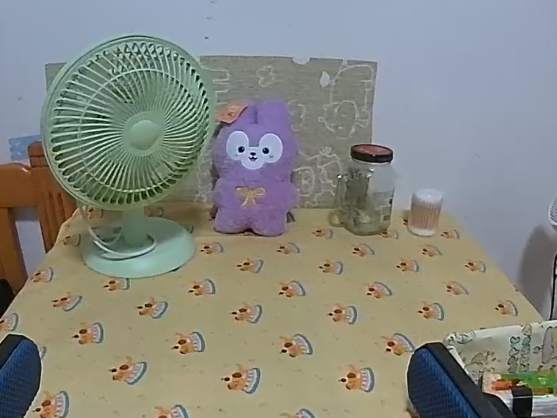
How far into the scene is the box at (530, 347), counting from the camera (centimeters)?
Its depth is about 31.6 centimeters.
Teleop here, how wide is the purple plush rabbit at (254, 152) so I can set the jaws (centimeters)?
12.3 centimeters or so.
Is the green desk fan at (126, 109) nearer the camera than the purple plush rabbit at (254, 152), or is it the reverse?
Going with the green desk fan.
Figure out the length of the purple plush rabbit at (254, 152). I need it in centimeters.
Roughly 21.8 centimeters at its longest.
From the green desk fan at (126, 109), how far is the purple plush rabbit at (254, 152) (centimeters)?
Straight line: 26.9 centimeters.
